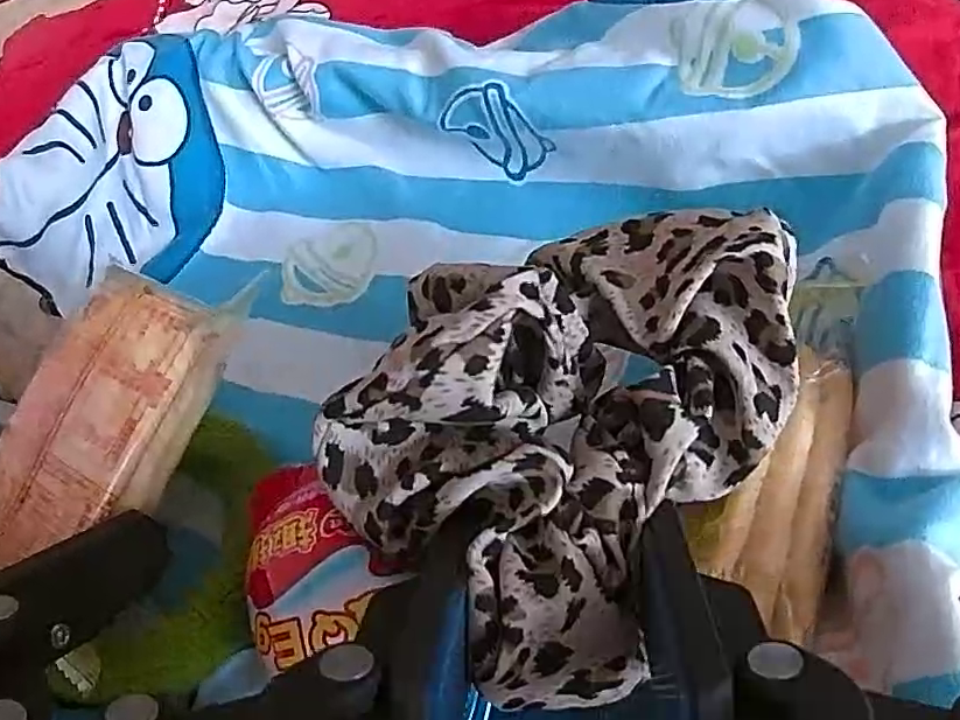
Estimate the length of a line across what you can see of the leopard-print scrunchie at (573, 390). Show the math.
Physical span ~ 5.6 cm
Edge pixels: (405, 335), (707, 499)
Span in the image = sqrt((707 - 405)**2 + (499 - 335)**2) = 344 px
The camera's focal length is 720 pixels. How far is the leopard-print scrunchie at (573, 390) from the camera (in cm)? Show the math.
Distance = focal length * physical span / span in the image = 720 * 5.6 / 344 = 11.7 cm
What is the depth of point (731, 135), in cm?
18.3
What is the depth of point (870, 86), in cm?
16.7
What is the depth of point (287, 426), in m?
0.181
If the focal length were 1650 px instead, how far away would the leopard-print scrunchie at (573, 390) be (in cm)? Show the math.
Distance = focal length * physical span / span in the image = 1650 * 5.6 / 344 = 26.9 cm
